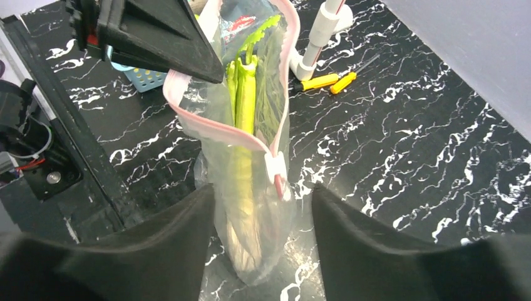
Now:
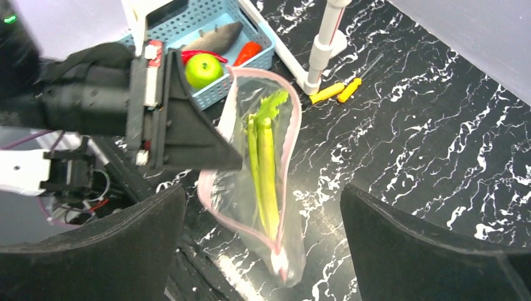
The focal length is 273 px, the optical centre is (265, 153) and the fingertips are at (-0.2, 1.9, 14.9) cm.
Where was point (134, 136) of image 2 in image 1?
out of view
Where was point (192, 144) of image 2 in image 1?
[163, 23]
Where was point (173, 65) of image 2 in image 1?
out of view
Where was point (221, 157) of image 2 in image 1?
[198, 56]
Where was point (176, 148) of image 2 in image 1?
[139, 22]
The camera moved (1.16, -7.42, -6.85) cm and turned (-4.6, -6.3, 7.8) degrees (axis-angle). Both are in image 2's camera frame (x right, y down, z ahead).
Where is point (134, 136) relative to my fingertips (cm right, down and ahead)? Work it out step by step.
Match in image 1: out of view, so can't triangulate
Estimated depth ≈ 20.0 cm
Right of the camera = (x - centre x) * depth / focal length = (134 - 265) * 20.0 / 273 = -9.6 cm
Down from the camera = (y - centre y) * depth / focal length = (136 - 153) * 20.0 / 273 = -1.2 cm
From the fingertips = (right, down, depth) - fingertips = (-9.6, -1.2, 20.0) - (-0.2, 1.9, 14.9) = (-9.4, -3.1, 5.1) cm
Between the fingers? no
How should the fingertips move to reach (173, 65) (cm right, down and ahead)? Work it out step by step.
Match in image 1: out of view, so can't triangulate
Estimated depth ≈ 22.1 cm
Right of the camera ≈ -7.6 cm
Down from the camera ≈ -7.2 cm
From the fingertips = (right, down, depth) - fingertips = (-7.6, -7.2, 22.1) - (-0.2, 1.9, 14.9) = (-7.4, -9.1, 7.2) cm
Between the fingers? no
